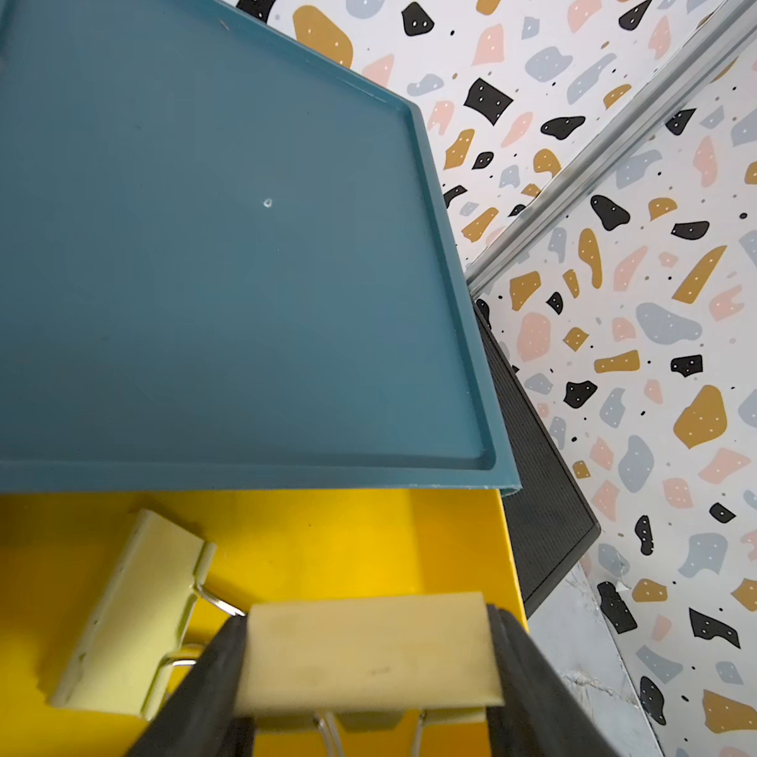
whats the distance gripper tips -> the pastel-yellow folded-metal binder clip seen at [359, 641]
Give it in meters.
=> Close to 0.018 m.
